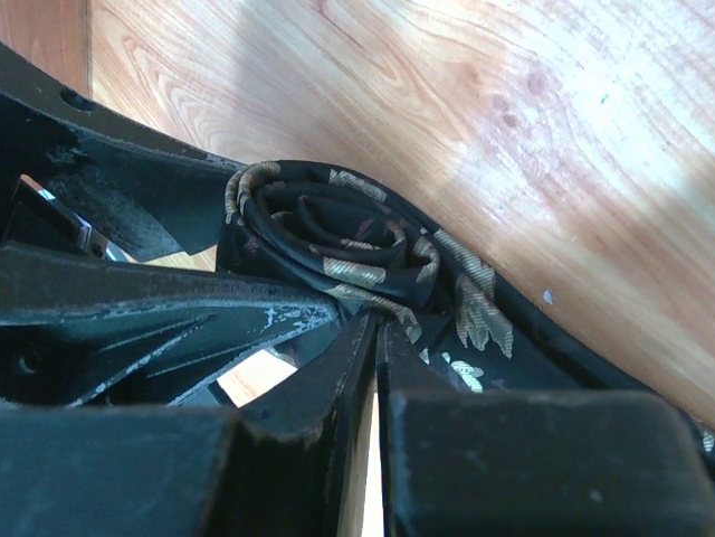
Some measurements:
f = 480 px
> Less than 0.27 meters between the lens and point column 139, row 187? (yes/no)
yes
> I'm trying to figure out if the roll at column 340, row 229 or point column 627, row 196 is closer to the camera. Which?
It's point column 627, row 196.
> How far back from the lens is point column 488, row 305? Round it.
Point column 488, row 305 sits about 0.14 meters away.
